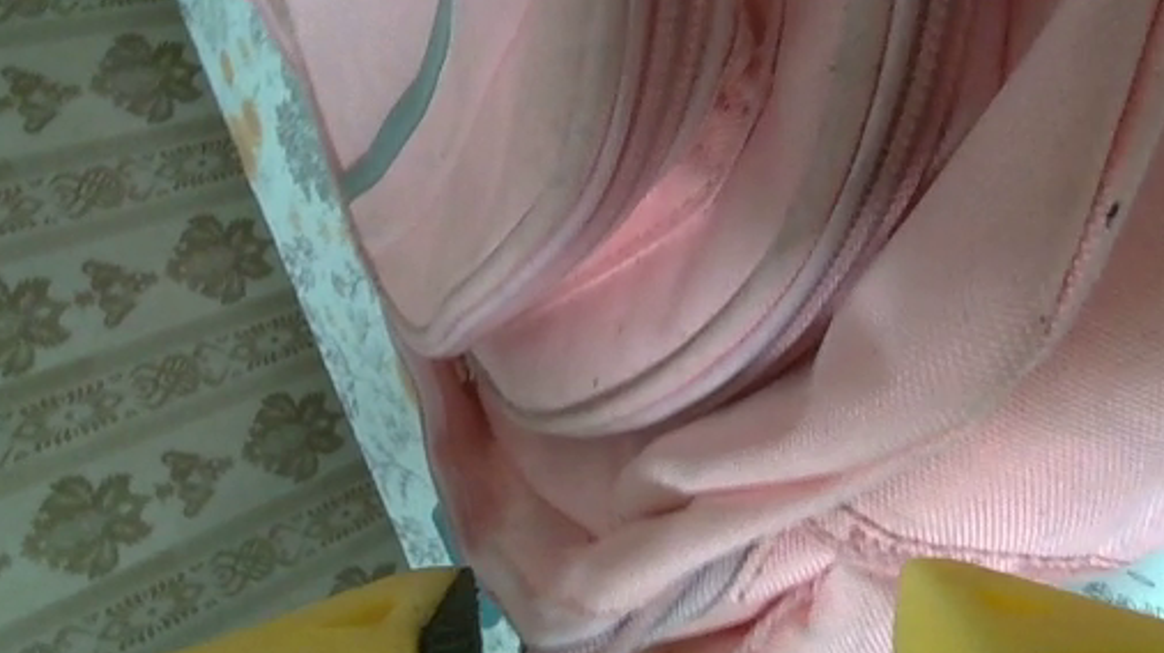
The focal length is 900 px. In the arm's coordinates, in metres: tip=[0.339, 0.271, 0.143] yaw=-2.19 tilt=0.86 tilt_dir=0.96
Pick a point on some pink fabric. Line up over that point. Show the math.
Pink fabric: at (1073, 254)
Going straight down, the gripper lands at: (959, 413)
Error right in the picture ≈ 0.008 m
Error up in the picture ≈ 0.024 m
Picture right, in the arm's axes = (cos(yaw), sin(yaw)) = (cos(-2.19), sin(-2.19)) = (-0.580, -0.814)
Picture up, in the arm's axes = (-sin(yaw), cos(yaw)) = (0.814, -0.580)
Move = error right × picture right + error up × picture up = 0.008 × (-0.580, -0.814) + 0.024 × (0.814, -0.580) = (0.015, -0.020) m
New position = tip + move = (0.339, 0.271) + (0.015, -0.020) = (0.354, 0.251) m
Length of the move = √(0.015² + (-0.020)²) = 0.025 m
Already lined up (within 0.02 m)? 0.025 ≥ 0.02, so no
